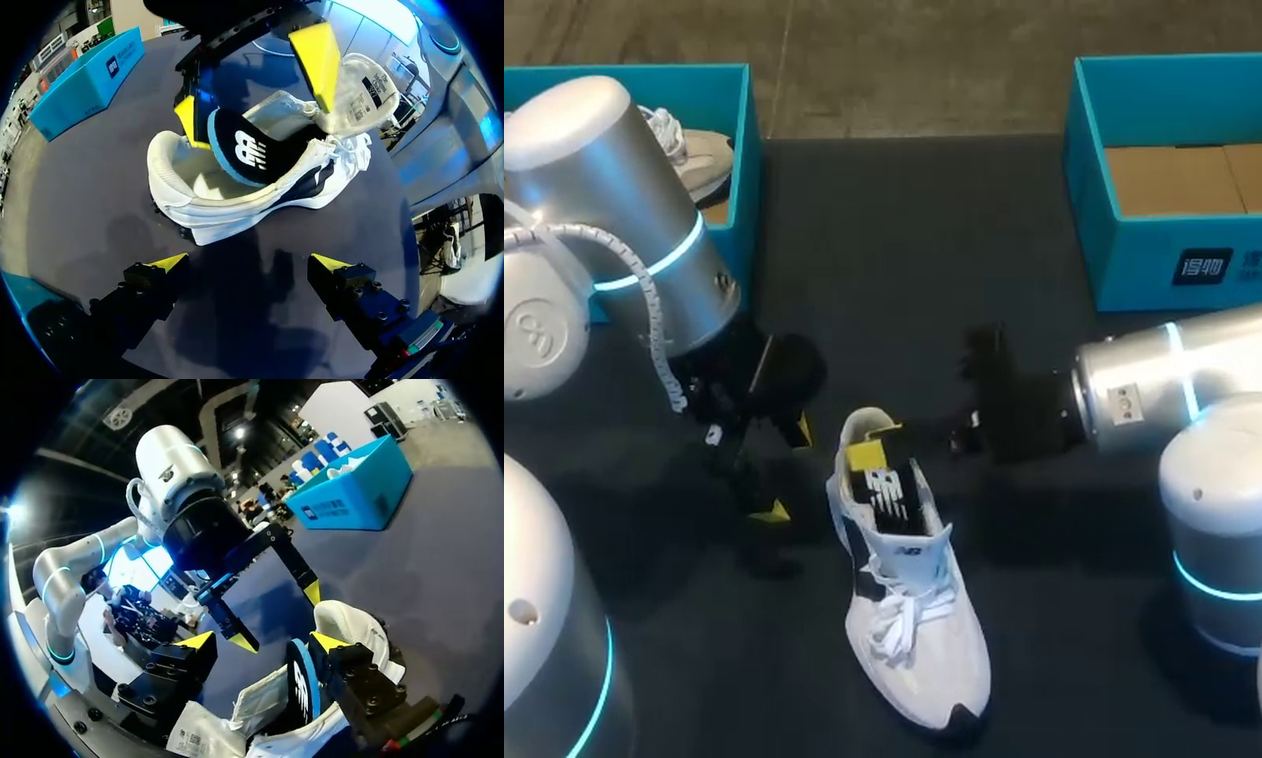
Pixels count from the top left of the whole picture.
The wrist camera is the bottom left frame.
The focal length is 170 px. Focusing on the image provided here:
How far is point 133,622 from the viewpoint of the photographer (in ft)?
3.458

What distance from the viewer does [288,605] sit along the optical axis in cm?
36.6

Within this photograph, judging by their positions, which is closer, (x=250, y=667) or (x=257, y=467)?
(x=250, y=667)

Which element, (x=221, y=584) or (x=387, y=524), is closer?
(x=221, y=584)

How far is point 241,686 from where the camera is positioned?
0.270m

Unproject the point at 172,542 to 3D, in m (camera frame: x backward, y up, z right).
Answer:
(-0.110, 0.023, -0.068)

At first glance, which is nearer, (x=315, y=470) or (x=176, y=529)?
(x=176, y=529)

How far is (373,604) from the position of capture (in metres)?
0.201

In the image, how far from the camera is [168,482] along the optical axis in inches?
5.65

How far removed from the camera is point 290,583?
43.1 cm

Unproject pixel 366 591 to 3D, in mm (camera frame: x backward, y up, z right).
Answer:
(-227, -30, 164)

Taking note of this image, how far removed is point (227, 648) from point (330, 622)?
1.238 feet

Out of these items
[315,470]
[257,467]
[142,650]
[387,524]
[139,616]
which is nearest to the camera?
[387,524]

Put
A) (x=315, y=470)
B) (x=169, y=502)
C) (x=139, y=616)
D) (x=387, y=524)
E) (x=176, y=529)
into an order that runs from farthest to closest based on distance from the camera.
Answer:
(x=315, y=470) → (x=139, y=616) → (x=387, y=524) → (x=169, y=502) → (x=176, y=529)

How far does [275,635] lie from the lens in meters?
0.321

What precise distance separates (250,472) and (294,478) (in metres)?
2.921

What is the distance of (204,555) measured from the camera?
0.134 meters

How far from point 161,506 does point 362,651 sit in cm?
22.1

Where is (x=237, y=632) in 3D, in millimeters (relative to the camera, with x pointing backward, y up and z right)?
(-182, -69, -30)

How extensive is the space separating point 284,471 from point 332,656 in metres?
6.572

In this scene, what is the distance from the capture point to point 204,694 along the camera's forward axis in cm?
31.8

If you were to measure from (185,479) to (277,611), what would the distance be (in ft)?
1.069

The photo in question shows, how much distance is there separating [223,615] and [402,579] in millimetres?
254
